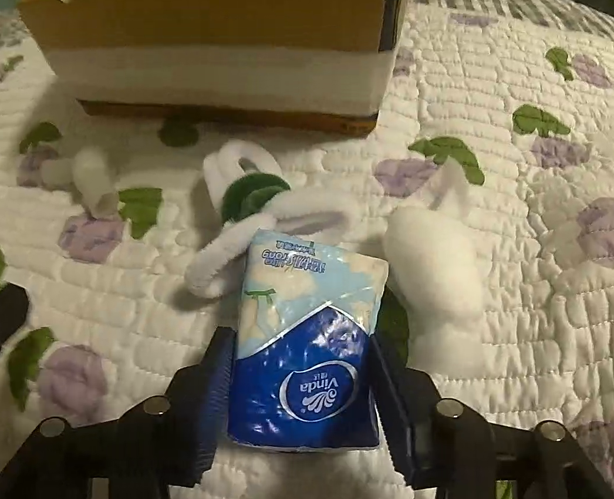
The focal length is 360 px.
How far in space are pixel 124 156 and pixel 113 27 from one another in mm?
88

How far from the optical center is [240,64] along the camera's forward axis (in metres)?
0.157

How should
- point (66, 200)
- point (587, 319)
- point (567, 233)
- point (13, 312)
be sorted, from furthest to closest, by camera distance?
point (66, 200)
point (567, 233)
point (587, 319)
point (13, 312)

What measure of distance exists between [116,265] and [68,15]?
138 mm

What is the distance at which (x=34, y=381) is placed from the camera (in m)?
0.132

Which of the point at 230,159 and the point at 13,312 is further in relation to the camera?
the point at 230,159

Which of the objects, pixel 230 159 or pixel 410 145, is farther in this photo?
pixel 410 145

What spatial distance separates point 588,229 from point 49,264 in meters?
0.285

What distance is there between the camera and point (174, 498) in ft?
0.375

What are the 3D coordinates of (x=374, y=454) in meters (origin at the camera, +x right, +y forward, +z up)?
(0.026, 0.123, -0.080)

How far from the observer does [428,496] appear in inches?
4.41

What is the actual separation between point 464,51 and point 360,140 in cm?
13.7

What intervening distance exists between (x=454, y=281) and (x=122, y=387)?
13.9 cm

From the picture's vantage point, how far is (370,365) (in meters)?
0.113

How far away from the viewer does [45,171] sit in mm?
208

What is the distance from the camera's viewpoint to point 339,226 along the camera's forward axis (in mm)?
150

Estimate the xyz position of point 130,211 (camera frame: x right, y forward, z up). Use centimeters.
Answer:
(-9.7, 18.2, 2.1)

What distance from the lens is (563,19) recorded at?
10.13 inches

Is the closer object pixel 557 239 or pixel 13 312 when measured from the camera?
pixel 13 312

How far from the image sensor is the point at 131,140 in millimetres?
212

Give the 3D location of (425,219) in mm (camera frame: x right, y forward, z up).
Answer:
(46, 137, 12)

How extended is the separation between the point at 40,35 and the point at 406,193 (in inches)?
9.19

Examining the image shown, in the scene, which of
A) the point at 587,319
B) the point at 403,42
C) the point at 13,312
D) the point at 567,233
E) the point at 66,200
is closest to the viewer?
the point at 13,312
